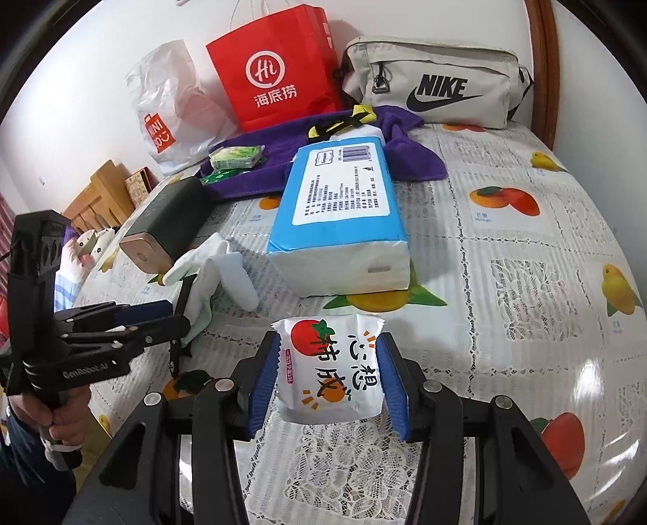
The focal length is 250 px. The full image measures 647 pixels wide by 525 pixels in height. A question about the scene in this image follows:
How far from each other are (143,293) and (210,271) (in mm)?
160

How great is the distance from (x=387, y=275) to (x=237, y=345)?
0.124m

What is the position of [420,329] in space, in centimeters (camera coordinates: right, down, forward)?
(6.1, 3.6, 15.4)

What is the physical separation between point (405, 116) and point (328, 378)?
414 millimetres

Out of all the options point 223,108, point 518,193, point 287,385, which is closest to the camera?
point 287,385

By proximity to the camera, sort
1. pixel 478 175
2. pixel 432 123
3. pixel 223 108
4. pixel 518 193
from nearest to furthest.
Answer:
pixel 518 193 < pixel 478 175 < pixel 432 123 < pixel 223 108

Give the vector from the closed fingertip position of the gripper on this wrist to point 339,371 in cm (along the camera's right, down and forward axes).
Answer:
(0.4, 0.9, -1.8)

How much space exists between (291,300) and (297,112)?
415mm

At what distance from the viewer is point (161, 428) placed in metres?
0.052

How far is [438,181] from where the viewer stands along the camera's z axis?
0.250 m

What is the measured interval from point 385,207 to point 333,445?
15.1 centimetres

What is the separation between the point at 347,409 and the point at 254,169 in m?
0.366

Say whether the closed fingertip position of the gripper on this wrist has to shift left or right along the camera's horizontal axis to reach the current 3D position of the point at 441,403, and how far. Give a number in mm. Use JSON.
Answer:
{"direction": "right", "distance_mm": 34}

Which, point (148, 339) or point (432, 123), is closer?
point (148, 339)

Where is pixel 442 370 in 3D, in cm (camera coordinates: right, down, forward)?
(7.0, 5.9, 13.4)

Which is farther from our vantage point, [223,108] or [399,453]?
[223,108]

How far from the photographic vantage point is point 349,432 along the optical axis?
0.126m

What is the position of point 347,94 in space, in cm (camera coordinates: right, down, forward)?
(3.8, -37.2, 41.3)

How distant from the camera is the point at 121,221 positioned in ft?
2.695

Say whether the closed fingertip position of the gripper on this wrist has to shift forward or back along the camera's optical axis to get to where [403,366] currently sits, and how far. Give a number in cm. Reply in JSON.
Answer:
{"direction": "back", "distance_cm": 4.2}

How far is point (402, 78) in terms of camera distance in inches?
12.41

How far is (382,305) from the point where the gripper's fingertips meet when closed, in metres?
0.059

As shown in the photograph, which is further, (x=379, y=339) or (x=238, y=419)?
(x=379, y=339)

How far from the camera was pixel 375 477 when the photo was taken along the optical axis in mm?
105

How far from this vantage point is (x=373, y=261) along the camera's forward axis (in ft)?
0.500

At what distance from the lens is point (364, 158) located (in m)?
0.195

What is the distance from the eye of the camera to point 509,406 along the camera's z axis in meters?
0.057
